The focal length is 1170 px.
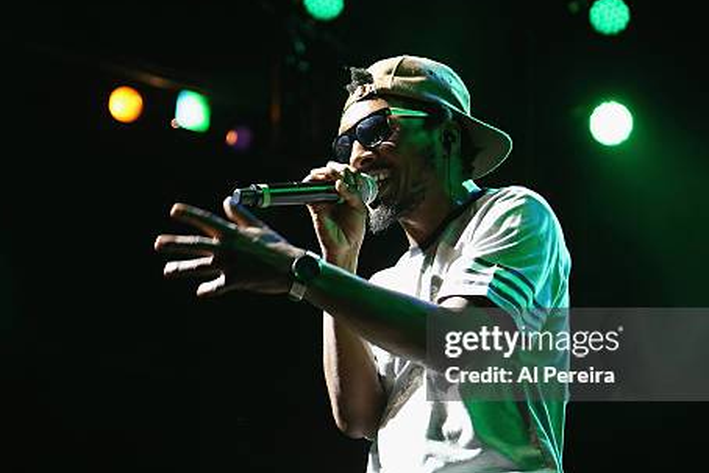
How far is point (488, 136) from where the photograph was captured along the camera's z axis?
313cm

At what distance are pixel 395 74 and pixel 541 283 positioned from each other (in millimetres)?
763

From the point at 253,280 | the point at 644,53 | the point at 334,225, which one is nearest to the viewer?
the point at 253,280

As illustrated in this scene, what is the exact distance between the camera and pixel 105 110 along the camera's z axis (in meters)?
6.32

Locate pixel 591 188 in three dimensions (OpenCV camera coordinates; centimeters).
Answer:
(145, -30, 717)

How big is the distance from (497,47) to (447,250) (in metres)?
4.30

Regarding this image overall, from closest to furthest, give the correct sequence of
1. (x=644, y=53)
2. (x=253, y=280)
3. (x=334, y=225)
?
(x=253, y=280)
(x=334, y=225)
(x=644, y=53)

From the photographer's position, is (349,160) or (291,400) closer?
(349,160)

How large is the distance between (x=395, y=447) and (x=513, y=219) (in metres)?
0.58

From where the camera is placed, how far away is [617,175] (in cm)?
713

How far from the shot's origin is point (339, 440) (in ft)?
25.5

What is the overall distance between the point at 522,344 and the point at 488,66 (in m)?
4.65

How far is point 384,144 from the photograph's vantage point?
3.00 meters

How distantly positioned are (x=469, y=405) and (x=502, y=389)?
0.26ft

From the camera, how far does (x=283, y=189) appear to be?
2.82 meters

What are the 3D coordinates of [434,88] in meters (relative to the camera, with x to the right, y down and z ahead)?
(0.21, -0.39, 3.06)

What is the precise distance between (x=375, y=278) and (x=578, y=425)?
4936mm

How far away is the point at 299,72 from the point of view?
21.4ft

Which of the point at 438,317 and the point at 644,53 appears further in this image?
the point at 644,53

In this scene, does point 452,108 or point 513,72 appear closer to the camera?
point 452,108

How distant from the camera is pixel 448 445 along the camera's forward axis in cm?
247

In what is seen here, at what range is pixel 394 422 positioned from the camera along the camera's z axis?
2687 millimetres

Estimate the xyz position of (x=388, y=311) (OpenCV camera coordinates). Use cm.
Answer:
(7, 15, 238)
